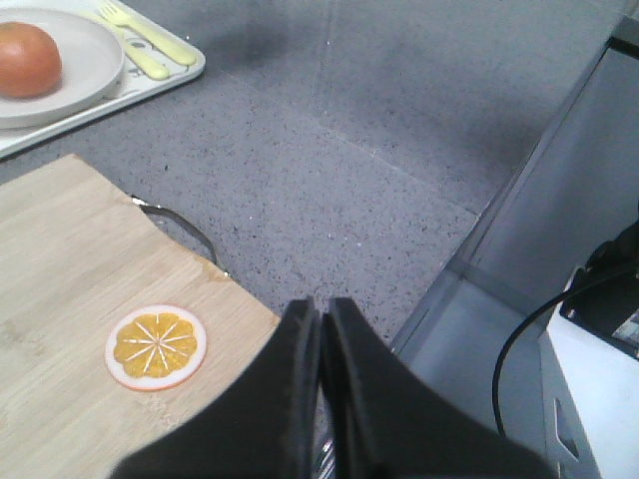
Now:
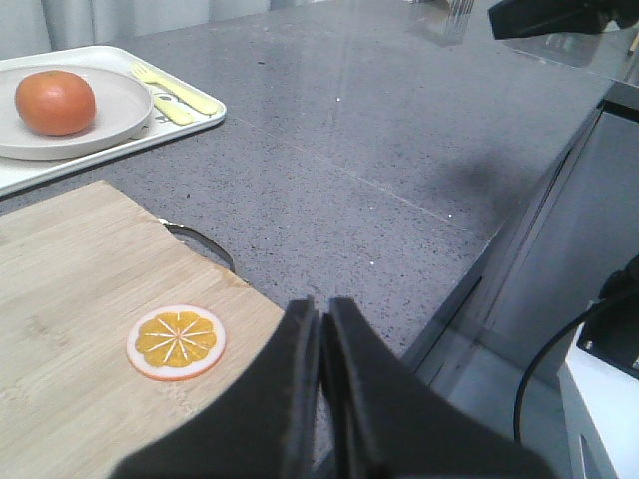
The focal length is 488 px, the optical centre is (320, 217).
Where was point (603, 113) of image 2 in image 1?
[608, 51]
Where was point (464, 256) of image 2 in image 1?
[453, 234]
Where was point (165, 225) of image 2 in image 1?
[141, 207]
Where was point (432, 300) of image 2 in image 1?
[419, 286]
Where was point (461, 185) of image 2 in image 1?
[455, 148]
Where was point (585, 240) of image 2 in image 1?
[577, 181]
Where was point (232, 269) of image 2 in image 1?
[213, 259]
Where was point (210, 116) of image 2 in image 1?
[188, 67]
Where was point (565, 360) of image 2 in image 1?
[546, 328]
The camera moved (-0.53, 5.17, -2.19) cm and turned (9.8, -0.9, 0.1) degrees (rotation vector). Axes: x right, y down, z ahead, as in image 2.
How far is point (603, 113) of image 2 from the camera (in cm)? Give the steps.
Match in image 1: (608, 51)
Lens distortion: small
With the camera's turn undone = (608, 51) rotated by (-9.8, 0.9, -0.1) degrees = (606, 138)
Parallax in y = 138 − 113 = 25 px
Pixels from centre = 138 − 217 = -79 px
Depth = (focal length × move down − pixels from centre × move ahead) ÷ parallax = (488 × 5.17 − (-79) × (-2.19)) ÷ 25 = (2522.96 − 173.01) ÷ 25 = 2349.95 ÷ 25 = 94.0 cm
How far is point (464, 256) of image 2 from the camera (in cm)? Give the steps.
Match in image 1: (453, 234)
Lens distortion: small
With the camera's turn undone = (453, 234) rotated by (-9.8, 0.9, -0.1) degrees = (464, 319)
Parallax in y = 319 − 256 = 63 px
Pixels from centre = 319 − 217 = 102 px
Depth = (focal length × move down − pixels from centre × move ahead) ÷ parallax = (488 × 5.17 − 102 × (-2.19)) ÷ 63 = (2522.96 − (-223.38)) ÷ 63 = 2746.34 ÷ 63 = 43.6 cm
